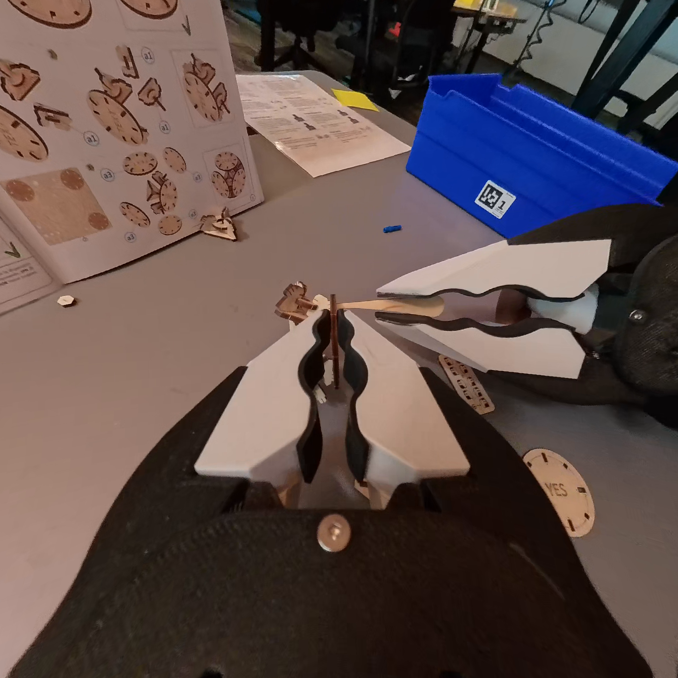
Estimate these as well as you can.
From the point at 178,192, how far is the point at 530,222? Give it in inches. ~14.7 in.
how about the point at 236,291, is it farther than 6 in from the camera Yes.
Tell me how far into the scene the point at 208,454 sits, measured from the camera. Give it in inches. ~2.6 in.
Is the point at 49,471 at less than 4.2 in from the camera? No.
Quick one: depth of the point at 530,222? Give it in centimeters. ~33.9 cm.
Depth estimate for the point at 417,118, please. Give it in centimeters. ~257.1 cm.
